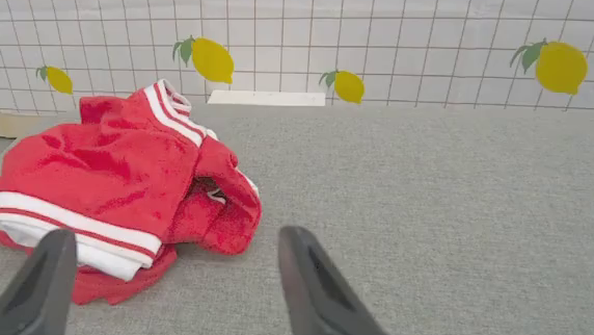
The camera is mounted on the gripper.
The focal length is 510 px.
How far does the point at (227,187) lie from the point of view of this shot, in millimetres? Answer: 299 millimetres
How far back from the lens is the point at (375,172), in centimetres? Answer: 39.1 centimetres
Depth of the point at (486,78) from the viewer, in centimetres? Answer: 100.2 centimetres
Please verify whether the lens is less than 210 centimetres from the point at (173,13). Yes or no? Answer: Yes
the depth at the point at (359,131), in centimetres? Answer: 44.8 centimetres
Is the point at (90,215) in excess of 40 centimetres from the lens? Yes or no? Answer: No
